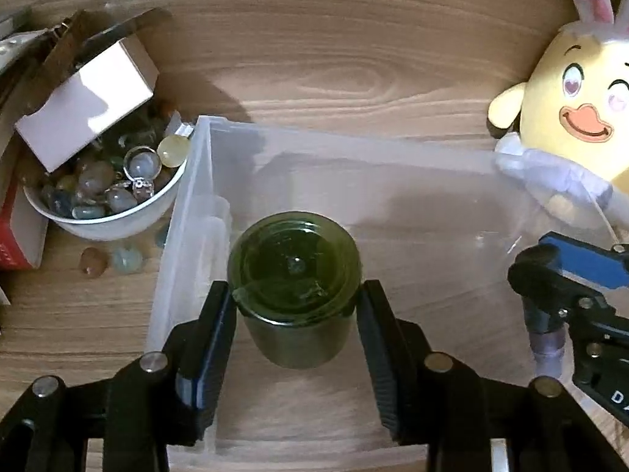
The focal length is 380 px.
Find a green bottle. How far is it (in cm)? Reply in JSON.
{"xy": [293, 269], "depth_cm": 11.7}
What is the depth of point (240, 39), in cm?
23.2
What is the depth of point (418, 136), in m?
0.338
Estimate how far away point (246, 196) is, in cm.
23.0
